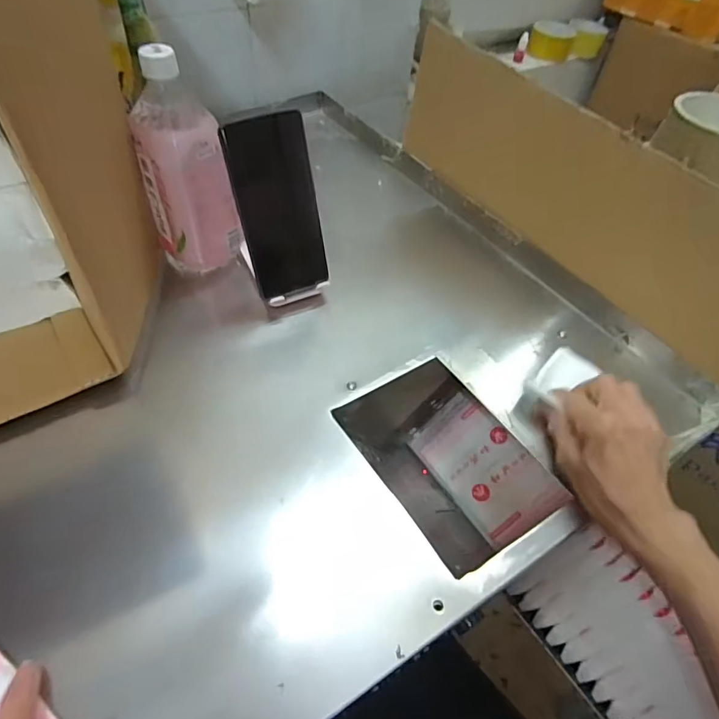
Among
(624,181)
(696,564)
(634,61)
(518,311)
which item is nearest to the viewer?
(696,564)

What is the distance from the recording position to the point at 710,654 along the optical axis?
30.7 cm

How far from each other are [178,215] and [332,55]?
0.445 metres

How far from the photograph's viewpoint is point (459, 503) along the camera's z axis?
0.533 meters

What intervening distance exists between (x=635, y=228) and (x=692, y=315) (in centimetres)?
9.2

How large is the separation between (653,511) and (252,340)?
0.482 metres

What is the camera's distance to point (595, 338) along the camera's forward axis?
1.709ft

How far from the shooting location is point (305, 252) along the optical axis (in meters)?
0.480

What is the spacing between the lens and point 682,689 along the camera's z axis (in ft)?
1.181

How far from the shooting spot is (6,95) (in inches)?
9.93

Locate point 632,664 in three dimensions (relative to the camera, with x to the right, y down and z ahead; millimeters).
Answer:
(222, 250, 381)

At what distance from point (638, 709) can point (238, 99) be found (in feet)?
2.767

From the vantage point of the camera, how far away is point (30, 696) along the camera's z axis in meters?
0.252

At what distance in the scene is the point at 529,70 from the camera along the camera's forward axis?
1065 mm

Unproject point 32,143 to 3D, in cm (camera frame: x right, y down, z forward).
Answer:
(-19.2, -12.5, 27.2)

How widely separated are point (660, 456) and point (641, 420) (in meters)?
0.029

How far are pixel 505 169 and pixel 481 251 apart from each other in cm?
10.0

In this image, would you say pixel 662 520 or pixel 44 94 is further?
pixel 662 520

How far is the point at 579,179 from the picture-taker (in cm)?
47.5

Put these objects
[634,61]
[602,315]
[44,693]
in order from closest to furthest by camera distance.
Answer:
[44,693] → [602,315] → [634,61]

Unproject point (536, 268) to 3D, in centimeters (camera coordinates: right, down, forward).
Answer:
(19.9, -10.1, 55.2)

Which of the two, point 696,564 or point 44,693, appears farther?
point 696,564

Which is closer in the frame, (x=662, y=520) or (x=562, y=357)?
(x=662, y=520)
